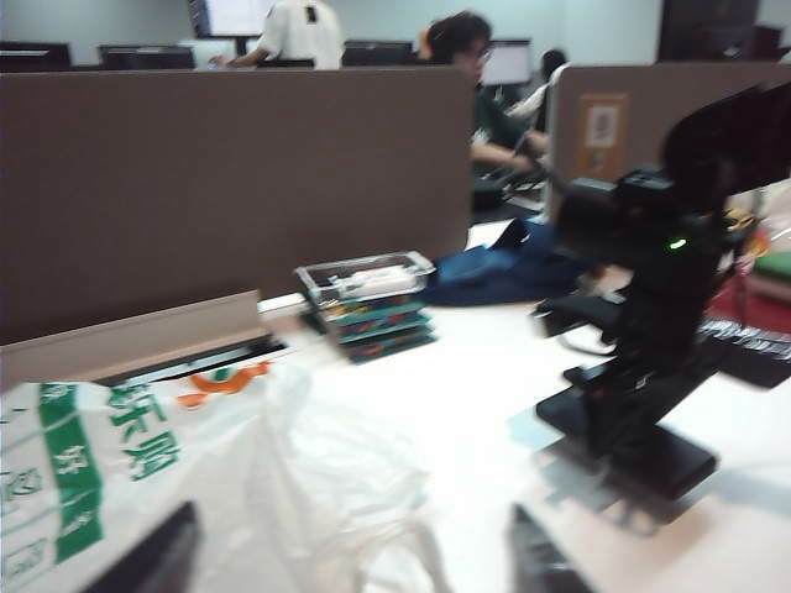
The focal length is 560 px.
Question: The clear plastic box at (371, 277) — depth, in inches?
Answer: Maybe 30.9 in.

